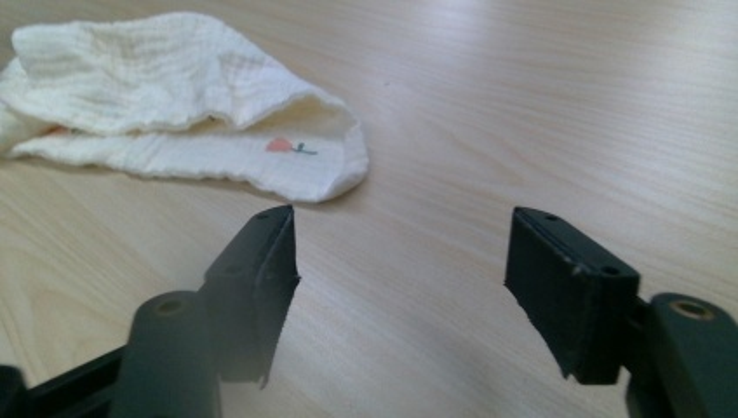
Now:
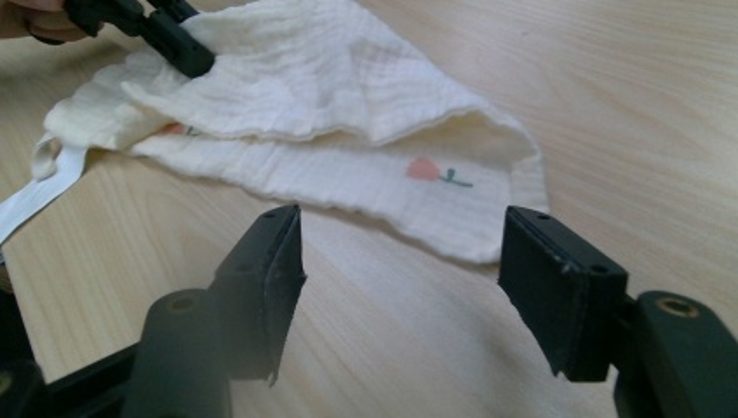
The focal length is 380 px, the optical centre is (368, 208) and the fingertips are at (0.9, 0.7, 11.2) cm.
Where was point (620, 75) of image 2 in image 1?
[460, 119]
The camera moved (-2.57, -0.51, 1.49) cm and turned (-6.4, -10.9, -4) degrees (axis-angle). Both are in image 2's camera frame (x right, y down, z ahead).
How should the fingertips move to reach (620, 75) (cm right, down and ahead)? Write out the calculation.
Same point in image 1: (460, 119)
Lens distortion: small
With the camera's turn undone = (460, 119) rotated by (6.4, 10.9, 4) degrees = (554, 75)
Disparity in x = 554 − 620 = -66 px
Pixels from centre = 554 − 368 = 186 px
Depth = (focal length × move right − pixels from centre × move ahead) ÷ disparity = (380 × (-2.57) − 186 × 1.49) ÷ (-66) = (-976.6 − 277.14) ÷ (-66) = -1253.74 ÷ (-66) = 19.0 cm
Right of the camera ≈ 12.8 cm
Down from the camera ≈ -6.7 cm
Offset = (right, down, depth) − fingertips = (12.8, -6.7, 19.0) − (0.9, 0.7, 11.2) = (11.9, -7.4, 7.8) cm
Would closing now pinch that exact spot? no
